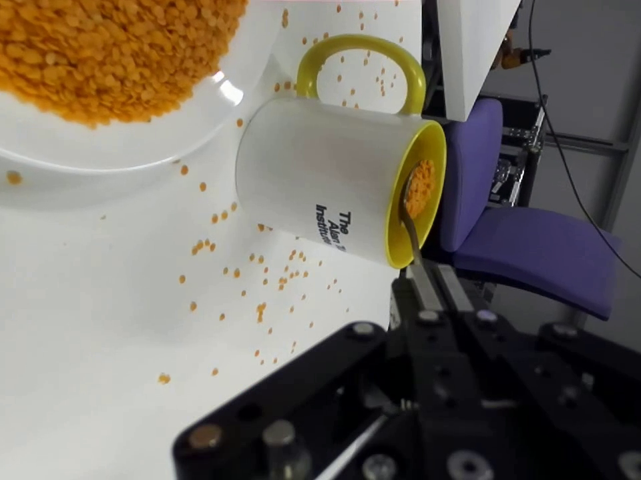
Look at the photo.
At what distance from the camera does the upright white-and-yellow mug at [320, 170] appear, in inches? 9.0 inches.
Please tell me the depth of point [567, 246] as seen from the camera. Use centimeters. 144.0 centimeters.
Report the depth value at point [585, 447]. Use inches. 2.8 inches.
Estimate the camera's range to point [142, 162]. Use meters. 0.183 meters.
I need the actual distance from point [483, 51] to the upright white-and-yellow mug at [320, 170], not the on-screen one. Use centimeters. 40.5 centimeters.
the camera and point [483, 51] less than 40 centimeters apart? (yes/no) No.
